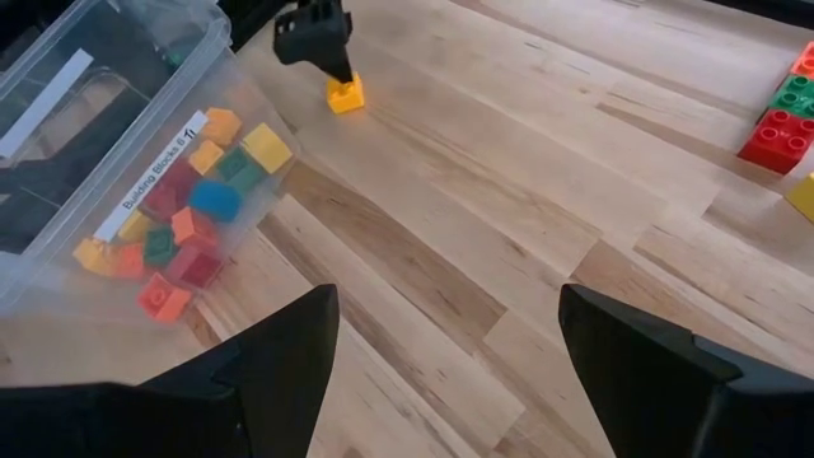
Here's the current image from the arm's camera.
[request] Planning a pinch grasp on the yellow block seen at x=267, y=148: how wide is it in inches? No need to be exact. Answer in a sentence.
[reply] Edge to edge, the yellow block seen at x=267, y=148 spans 1 inch.
[request] nearer the camera? the green brick seen at x=793, y=99 or the red block seen at x=193, y=267
Answer in a sentence.
[reply] The nearer to the camera, of the green brick seen at x=793, y=99 and the red block seen at x=193, y=267, is the green brick.
[request] Would the red block seen at x=193, y=267 make it through a 2 inches-wide passage?
[reply] yes
